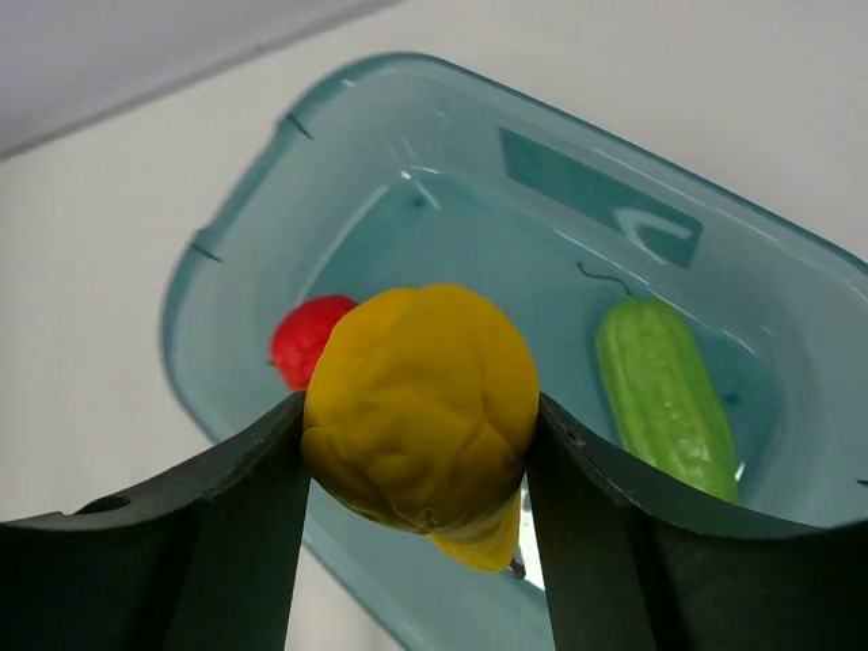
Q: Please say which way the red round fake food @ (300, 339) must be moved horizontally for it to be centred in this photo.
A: right
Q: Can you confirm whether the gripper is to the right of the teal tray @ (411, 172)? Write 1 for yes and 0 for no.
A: 1
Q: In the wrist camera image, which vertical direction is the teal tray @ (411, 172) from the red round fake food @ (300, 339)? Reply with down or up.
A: up
